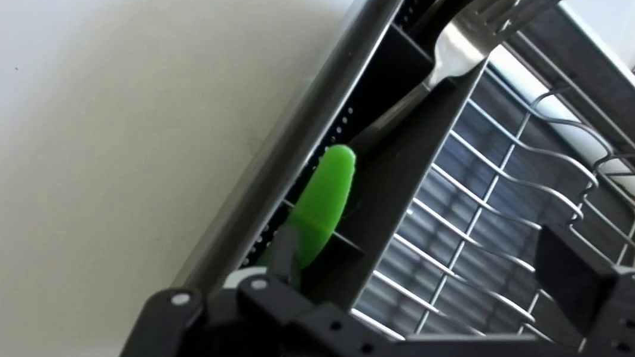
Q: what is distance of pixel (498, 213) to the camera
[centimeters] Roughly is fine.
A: roughly 34 cm
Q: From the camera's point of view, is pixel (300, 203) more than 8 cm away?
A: yes
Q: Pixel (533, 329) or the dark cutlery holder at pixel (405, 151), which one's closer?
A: the dark cutlery holder at pixel (405, 151)
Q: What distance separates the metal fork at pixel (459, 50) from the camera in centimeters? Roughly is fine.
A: roughly 21 cm
